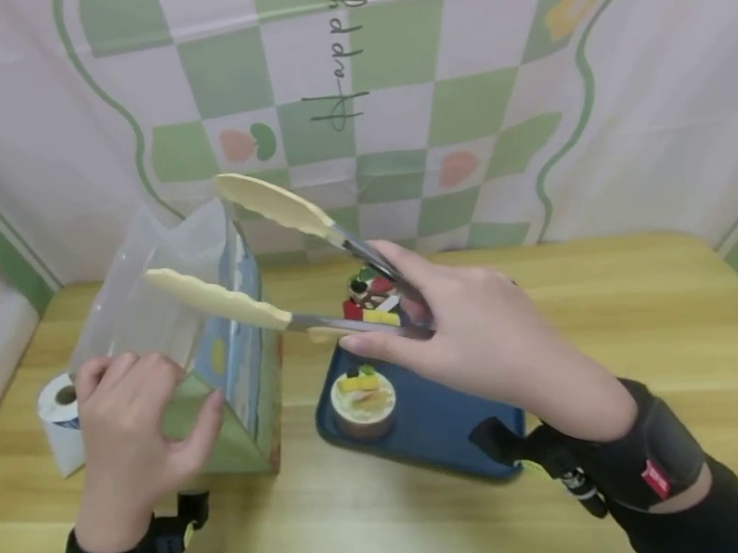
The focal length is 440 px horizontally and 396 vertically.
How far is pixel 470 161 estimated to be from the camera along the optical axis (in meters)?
0.588

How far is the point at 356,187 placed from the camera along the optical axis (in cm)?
59.4

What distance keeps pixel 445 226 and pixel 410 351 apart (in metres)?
0.445

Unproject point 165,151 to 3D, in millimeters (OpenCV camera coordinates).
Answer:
(-243, -169, 501)

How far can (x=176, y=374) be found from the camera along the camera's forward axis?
0.264 m

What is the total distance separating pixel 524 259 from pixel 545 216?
0.242ft

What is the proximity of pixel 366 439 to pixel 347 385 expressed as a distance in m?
0.083

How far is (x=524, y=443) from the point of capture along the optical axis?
0.991 ft

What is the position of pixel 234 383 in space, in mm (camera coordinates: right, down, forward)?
(-107, 96, 342)

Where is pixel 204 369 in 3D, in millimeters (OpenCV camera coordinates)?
(-113, 72, 291)

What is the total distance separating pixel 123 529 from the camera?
0.831 ft

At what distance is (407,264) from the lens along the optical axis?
29.2 cm

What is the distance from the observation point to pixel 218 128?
0.487 metres

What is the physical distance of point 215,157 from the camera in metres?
0.516

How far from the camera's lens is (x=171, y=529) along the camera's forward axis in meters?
0.292

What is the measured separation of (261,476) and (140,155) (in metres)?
0.442

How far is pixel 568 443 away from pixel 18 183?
67.0 centimetres

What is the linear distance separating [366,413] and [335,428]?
2.86 inches
